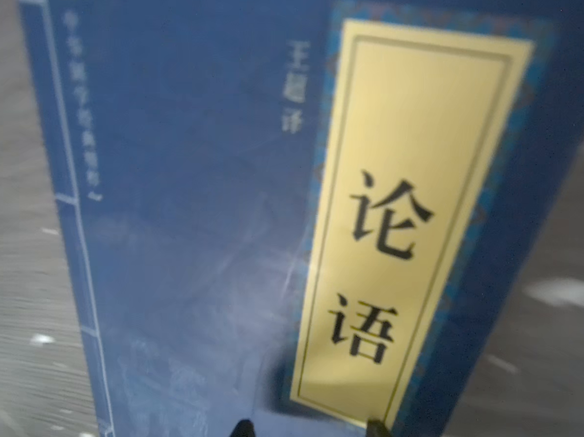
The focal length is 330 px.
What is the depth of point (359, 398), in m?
0.087
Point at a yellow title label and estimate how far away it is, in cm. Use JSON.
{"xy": [426, 84], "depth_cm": 5.7}
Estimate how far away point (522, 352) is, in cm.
7.3
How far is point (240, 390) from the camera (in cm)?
10.3
